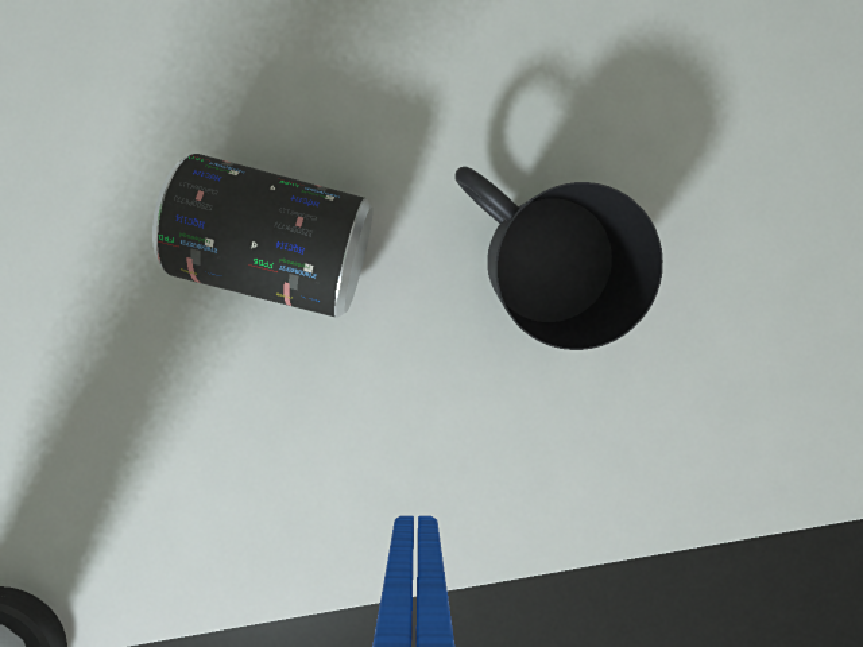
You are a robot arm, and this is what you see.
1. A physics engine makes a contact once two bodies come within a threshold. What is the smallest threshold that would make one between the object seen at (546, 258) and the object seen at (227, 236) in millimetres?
approximately 52 mm
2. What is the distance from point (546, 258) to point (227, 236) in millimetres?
approximately 201 mm
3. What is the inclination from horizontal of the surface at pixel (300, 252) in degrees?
approximately 2°
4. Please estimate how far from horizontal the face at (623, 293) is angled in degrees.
approximately 87°
